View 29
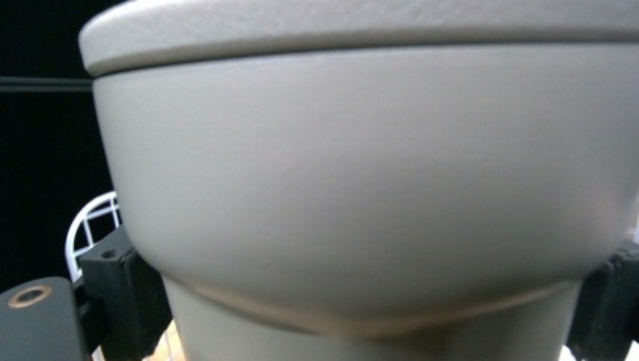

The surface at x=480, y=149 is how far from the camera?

Around 0.049 m.

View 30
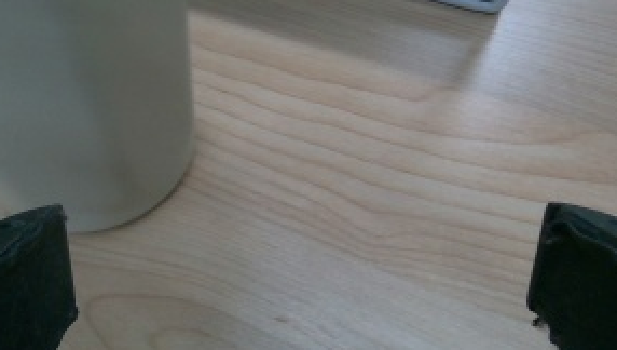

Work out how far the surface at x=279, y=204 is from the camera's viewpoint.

Around 0.153 m.

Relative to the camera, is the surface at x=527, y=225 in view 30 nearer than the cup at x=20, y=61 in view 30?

No.

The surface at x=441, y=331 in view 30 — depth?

Around 0.134 m.

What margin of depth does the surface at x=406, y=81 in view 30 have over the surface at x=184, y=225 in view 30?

Around 0.046 m.

